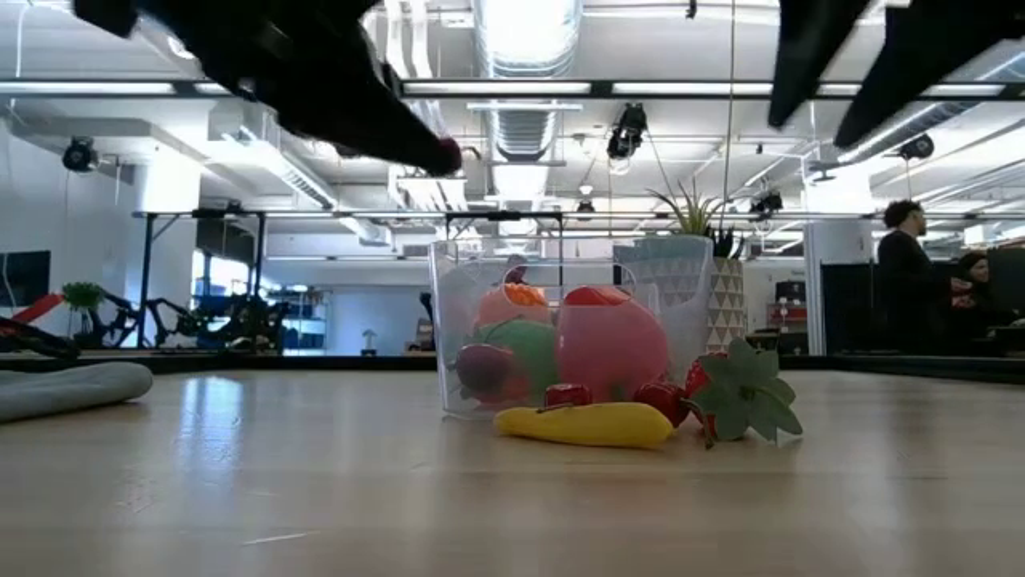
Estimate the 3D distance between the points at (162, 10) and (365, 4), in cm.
10.4
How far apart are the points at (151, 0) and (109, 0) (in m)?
0.04
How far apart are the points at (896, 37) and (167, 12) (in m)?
0.37
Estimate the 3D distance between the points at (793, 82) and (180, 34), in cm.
31.7
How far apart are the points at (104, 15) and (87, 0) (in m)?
0.01
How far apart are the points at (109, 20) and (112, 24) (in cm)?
0.4
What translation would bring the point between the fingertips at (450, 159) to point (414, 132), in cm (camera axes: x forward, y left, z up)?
-1.6, 1.8, 1.0
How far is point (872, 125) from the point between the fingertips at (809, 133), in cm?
2.9
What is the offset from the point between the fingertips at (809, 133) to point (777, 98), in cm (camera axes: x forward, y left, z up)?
-1.1, 2.3, 1.4
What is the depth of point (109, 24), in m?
0.29
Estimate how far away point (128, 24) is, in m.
0.30
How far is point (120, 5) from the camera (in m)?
0.29
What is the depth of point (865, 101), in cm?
27.1
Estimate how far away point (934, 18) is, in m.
0.25
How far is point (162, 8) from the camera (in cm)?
27.0
